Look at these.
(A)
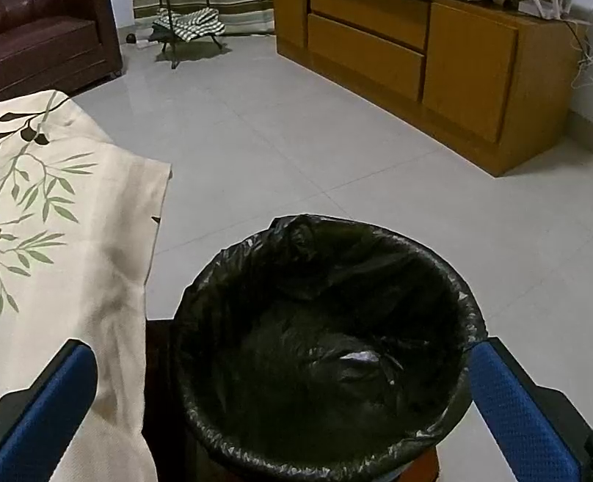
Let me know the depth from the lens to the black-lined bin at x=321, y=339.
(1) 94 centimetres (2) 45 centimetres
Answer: 2
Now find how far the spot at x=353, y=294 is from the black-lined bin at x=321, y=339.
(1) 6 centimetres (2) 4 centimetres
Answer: 1
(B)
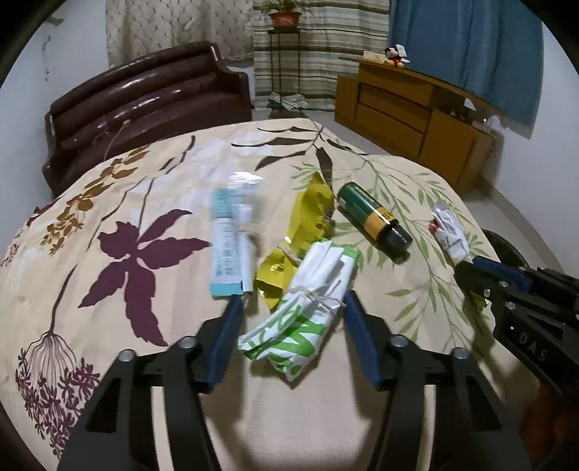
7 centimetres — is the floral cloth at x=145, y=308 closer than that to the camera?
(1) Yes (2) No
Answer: 2
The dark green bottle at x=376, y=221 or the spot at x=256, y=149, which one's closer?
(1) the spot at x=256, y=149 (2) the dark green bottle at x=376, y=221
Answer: 2
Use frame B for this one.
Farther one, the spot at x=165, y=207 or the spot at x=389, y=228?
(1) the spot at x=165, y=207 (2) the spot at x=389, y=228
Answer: 1
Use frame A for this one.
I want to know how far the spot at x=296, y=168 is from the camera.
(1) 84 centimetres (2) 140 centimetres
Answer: 2
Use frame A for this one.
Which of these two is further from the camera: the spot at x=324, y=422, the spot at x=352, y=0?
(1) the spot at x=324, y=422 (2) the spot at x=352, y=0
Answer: 2
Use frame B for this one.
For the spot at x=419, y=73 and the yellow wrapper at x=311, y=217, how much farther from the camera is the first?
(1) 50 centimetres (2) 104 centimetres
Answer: 2
